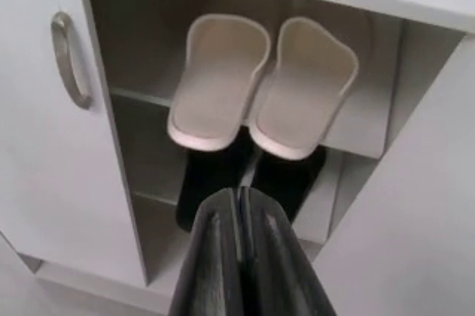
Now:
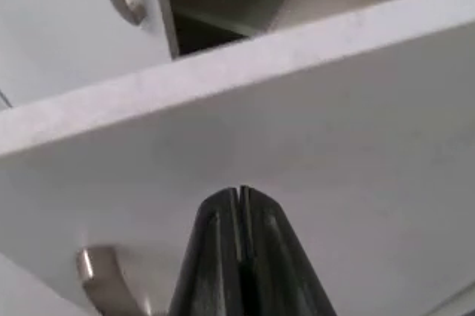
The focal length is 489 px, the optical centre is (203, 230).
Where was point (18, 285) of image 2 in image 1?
out of view
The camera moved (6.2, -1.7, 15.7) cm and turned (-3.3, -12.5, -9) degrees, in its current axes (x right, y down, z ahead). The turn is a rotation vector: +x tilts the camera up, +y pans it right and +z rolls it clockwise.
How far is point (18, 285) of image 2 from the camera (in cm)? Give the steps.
In image 1: out of view, so can't triangulate
Depth ≈ 103.8 cm
